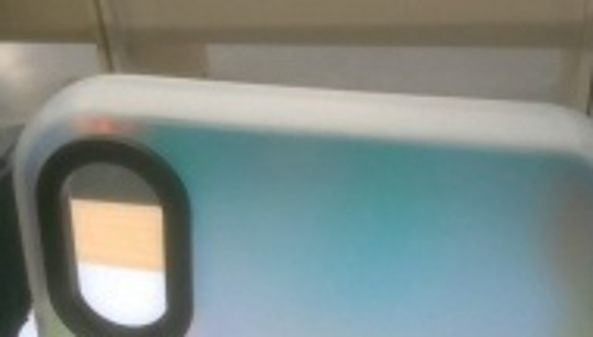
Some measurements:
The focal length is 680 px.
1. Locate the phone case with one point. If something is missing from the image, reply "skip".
(335, 285)
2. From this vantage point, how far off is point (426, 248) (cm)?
7.5 cm.
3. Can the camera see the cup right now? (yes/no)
No.
